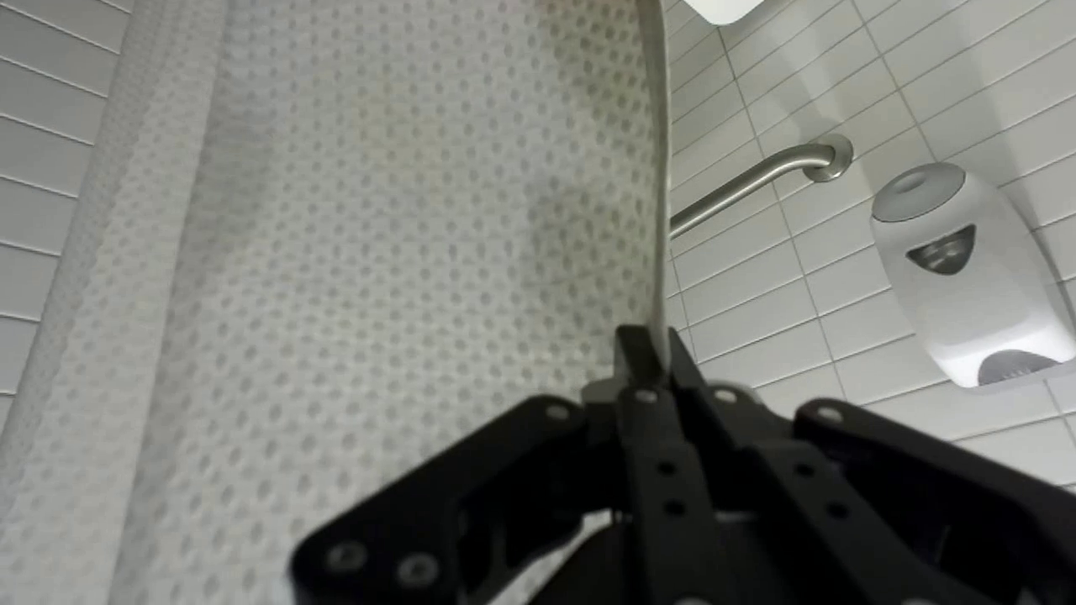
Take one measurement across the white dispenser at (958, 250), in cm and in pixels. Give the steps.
Real size ~ 28.5 cm
Opposite edges: (921, 166), (1015, 376)
Size in the image = sqrt((1015 - 921)**2 + (376 - 166)**2) = 230 px
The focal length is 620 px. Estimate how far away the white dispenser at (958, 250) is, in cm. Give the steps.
Distance = focal length * real size / size in the image = 620 * 28.5 / 230 = 76.8 cm
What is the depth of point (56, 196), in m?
0.661
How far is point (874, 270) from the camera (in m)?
0.945
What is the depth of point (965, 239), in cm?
75.6
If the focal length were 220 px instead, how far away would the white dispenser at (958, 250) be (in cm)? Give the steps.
Distance = focal length * real size / size in the image = 220 * 28.5 / 230 = 27.3 cm
